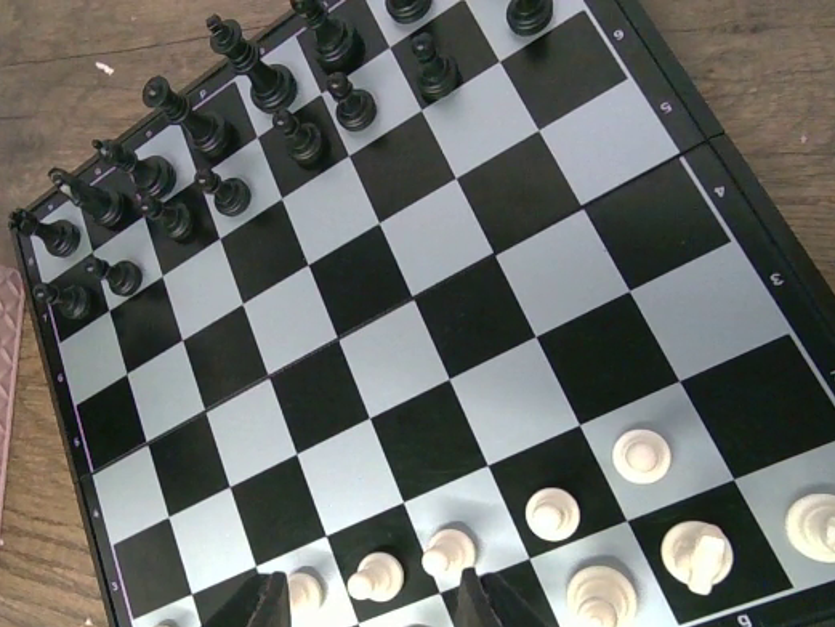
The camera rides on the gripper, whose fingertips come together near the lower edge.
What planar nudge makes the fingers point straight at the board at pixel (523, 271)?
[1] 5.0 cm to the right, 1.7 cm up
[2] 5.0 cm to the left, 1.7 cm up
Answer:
1
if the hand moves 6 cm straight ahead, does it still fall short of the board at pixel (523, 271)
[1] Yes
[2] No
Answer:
1
